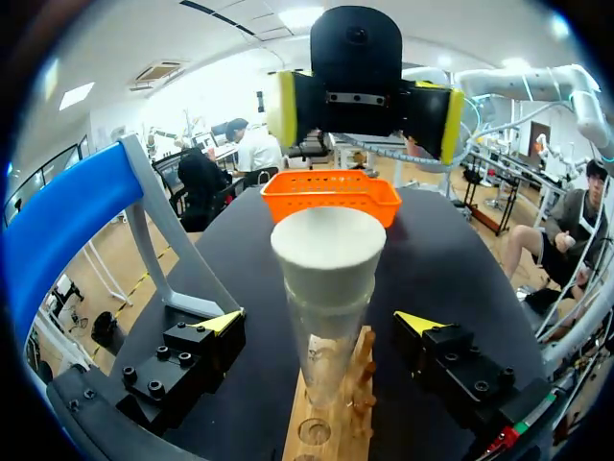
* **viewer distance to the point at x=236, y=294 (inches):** 12.1
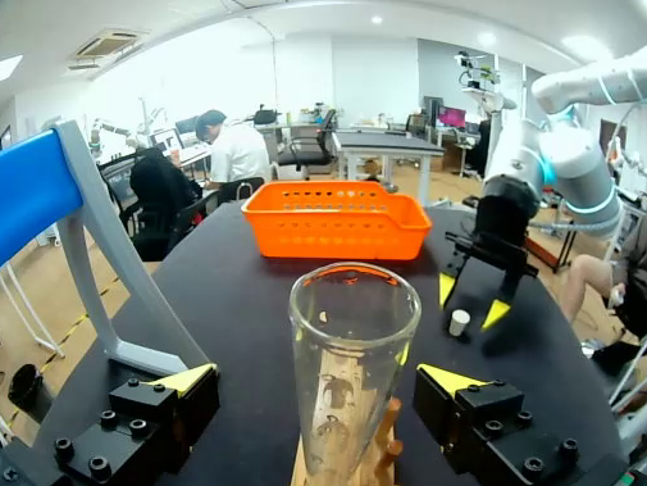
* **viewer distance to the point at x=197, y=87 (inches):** 172.4
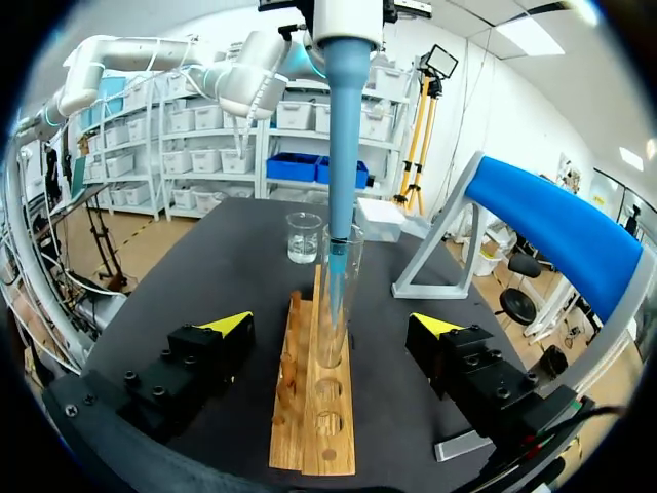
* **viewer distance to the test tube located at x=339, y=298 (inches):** 4.6
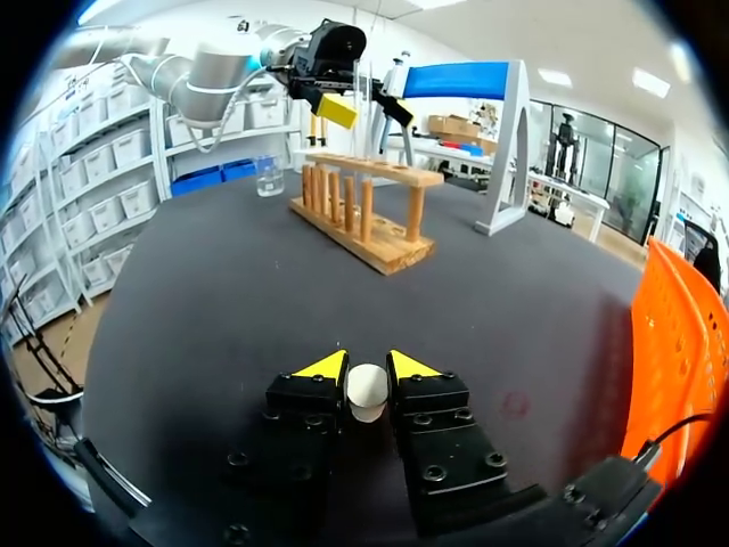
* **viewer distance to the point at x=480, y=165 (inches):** 66.0
